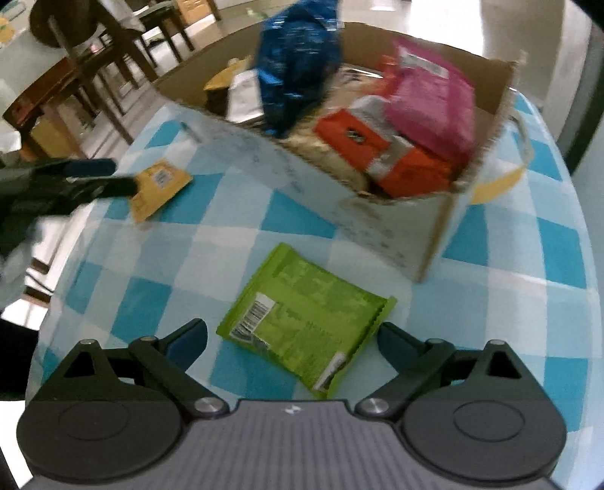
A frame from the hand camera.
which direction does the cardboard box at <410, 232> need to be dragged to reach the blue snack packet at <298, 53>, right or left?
left
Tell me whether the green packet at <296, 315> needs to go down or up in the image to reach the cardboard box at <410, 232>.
up
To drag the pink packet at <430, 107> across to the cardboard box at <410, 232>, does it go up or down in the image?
down
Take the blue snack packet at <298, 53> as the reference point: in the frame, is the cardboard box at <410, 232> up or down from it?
down
